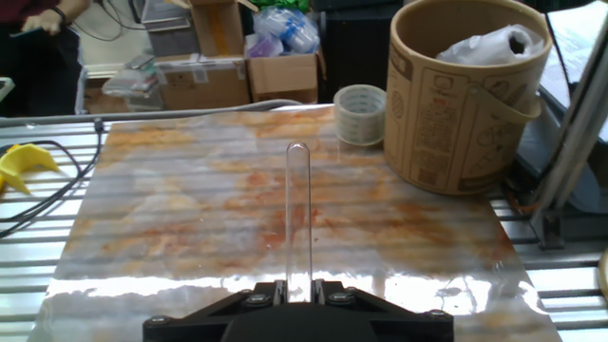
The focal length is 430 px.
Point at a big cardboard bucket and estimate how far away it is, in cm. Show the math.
Location: (461, 107)
Opposite edges: (387, 91), (538, 101)
Apparent span = √((538 - 387)² + (101 - 91)²) = 151 px
Physical span ≈ 19.5 cm
Depth = focal length · physical span / apparent span = 430 · 19.5 / 151 = 55.5 cm
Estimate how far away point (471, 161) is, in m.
0.590
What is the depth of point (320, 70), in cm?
204.1
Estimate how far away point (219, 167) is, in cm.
70.4
